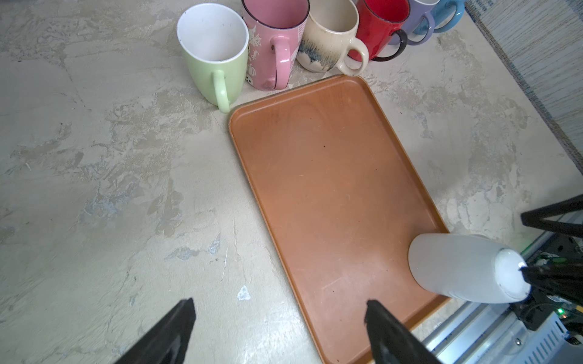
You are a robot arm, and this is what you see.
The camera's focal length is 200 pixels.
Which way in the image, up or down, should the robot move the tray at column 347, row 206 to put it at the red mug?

up

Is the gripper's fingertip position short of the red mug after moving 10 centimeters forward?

yes

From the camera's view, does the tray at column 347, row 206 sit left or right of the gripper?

right

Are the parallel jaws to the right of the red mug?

no

